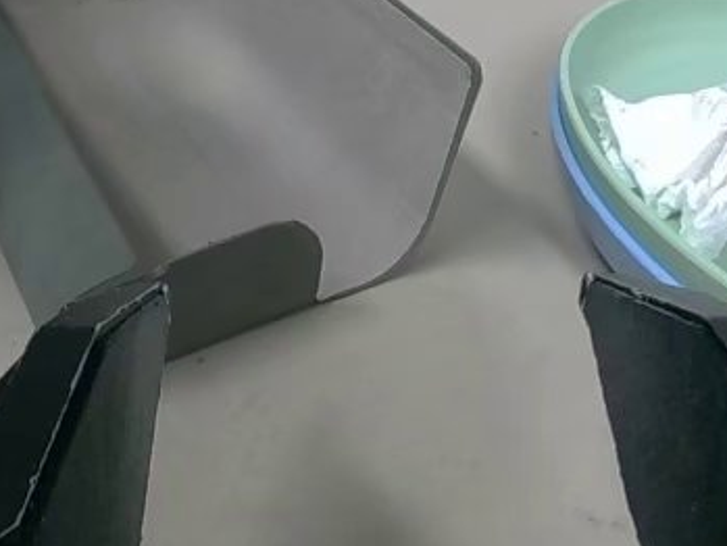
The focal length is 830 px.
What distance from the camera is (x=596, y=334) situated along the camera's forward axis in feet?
0.344

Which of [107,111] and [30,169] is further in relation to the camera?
[107,111]

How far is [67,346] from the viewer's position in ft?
0.247

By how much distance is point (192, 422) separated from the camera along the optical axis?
0.156 metres

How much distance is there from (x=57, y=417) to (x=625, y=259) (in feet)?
0.466

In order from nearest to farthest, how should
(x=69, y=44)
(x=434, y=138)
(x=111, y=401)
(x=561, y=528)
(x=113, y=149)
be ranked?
(x=111, y=401)
(x=561, y=528)
(x=434, y=138)
(x=113, y=149)
(x=69, y=44)

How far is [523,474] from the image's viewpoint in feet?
0.527

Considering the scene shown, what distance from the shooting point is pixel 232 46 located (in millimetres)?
245

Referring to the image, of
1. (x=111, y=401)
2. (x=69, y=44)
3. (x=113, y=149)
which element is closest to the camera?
(x=111, y=401)

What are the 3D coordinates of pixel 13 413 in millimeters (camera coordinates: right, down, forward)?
(-30, 12, 68)

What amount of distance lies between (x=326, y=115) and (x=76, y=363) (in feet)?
0.490

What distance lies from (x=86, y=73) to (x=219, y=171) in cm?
5.9

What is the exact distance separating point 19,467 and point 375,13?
0.466 feet

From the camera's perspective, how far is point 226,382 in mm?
163

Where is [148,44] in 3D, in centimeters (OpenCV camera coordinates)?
(-6.6, -7.0, 24.5)

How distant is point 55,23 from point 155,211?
9.3 centimetres

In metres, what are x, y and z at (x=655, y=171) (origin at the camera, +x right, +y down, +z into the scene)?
(0.066, -0.023, 0.194)

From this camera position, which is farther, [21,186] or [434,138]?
[434,138]

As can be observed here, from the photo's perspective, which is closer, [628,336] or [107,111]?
[628,336]

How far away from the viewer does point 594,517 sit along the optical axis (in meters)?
0.157

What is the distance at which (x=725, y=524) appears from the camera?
0.252 feet

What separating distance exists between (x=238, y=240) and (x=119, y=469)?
76 mm

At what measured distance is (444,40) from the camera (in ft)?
0.550
